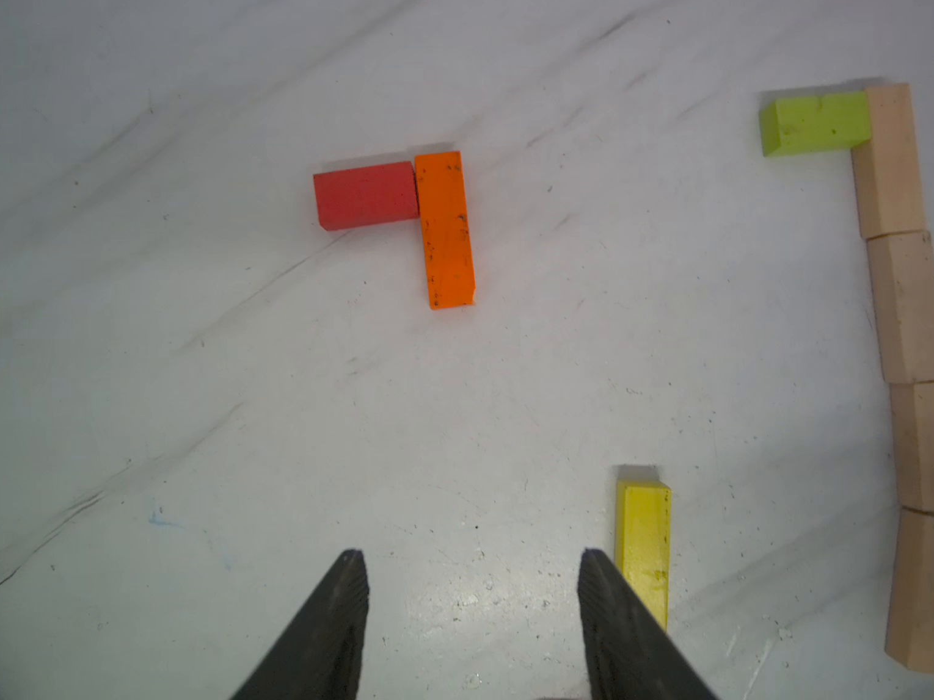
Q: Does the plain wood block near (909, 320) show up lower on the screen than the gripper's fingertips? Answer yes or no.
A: no
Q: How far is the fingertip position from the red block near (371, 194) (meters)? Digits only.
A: 0.204
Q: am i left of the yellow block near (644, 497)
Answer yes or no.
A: yes
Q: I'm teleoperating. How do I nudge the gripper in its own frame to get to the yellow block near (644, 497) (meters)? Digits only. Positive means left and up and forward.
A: (-0.109, -0.106, 0.119)
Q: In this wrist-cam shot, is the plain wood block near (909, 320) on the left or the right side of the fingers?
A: right
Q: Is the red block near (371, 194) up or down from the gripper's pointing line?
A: up
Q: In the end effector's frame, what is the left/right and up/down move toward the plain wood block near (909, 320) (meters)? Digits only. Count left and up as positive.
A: (-0.279, -0.020)
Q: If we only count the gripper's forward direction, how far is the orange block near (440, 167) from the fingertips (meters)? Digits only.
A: 0.201
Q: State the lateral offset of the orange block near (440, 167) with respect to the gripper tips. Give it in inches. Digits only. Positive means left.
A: 0.5
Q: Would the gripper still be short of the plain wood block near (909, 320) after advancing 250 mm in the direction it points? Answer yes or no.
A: no
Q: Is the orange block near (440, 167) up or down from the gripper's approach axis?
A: up
